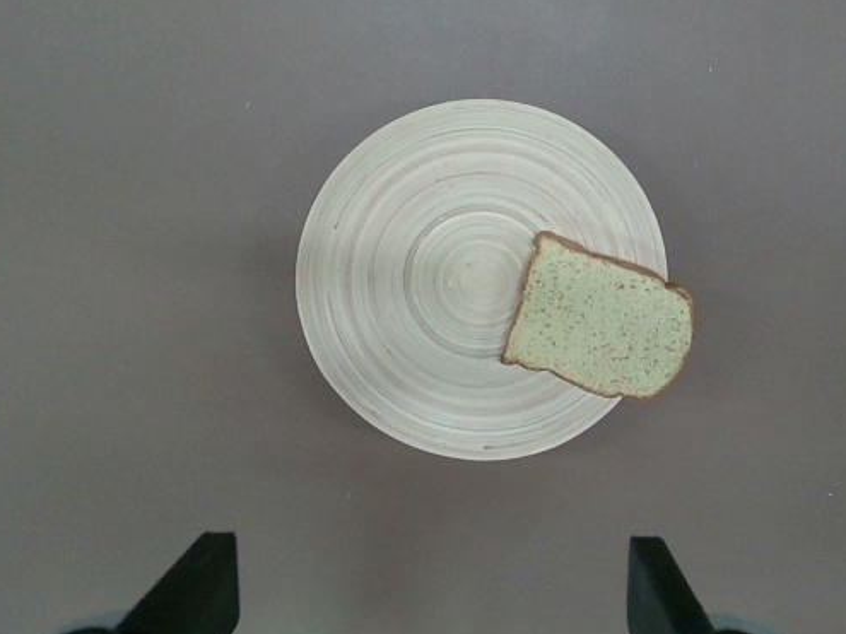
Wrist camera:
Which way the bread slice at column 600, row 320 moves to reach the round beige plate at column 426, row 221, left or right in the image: left.
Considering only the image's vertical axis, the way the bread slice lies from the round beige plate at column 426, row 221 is down.
